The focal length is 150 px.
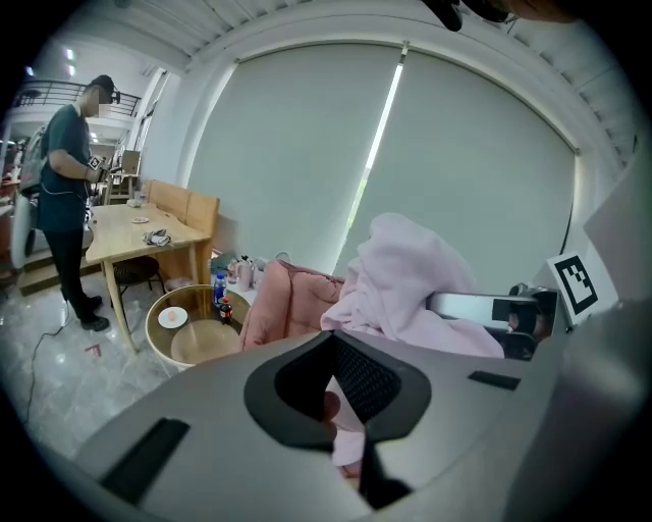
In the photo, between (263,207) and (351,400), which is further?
(263,207)

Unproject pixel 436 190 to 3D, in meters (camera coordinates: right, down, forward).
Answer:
(0.632, -0.394, 0.746)

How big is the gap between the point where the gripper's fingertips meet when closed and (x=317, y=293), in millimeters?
548

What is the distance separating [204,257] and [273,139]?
1.04 meters

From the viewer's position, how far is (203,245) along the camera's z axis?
0.98 metres

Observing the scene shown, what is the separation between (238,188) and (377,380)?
4.621 feet

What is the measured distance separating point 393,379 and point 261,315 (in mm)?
542

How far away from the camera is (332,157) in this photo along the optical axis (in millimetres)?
887

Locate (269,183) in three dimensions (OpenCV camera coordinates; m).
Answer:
(-0.428, -0.546, 1.020)

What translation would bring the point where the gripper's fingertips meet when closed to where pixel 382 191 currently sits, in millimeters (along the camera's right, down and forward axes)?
(309, -441, 718)

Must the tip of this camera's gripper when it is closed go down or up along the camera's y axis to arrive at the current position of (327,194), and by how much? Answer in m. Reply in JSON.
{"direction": "up", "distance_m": 0.463}

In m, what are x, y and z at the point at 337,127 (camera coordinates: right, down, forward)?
(0.063, -0.850, 0.831)

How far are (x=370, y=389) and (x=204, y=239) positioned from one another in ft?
4.05

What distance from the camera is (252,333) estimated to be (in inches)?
17.98

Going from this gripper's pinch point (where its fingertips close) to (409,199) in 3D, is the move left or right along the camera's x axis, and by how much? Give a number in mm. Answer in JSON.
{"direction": "right", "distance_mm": 460}

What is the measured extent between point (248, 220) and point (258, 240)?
0.18 meters

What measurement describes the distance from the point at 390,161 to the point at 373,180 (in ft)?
0.52

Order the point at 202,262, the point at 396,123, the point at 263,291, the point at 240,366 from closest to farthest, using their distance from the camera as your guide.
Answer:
the point at 240,366 < the point at 263,291 < the point at 396,123 < the point at 202,262

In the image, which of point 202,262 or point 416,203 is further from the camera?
point 202,262

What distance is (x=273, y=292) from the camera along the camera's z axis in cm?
55.9

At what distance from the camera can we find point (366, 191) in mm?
850

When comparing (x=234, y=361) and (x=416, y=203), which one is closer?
(x=234, y=361)

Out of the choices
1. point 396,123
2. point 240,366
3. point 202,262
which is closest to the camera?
point 240,366

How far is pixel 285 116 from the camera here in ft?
2.88

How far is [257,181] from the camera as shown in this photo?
1.04 meters

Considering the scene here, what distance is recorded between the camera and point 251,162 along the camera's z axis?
1.01 metres

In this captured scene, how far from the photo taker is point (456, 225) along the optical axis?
2.475 ft
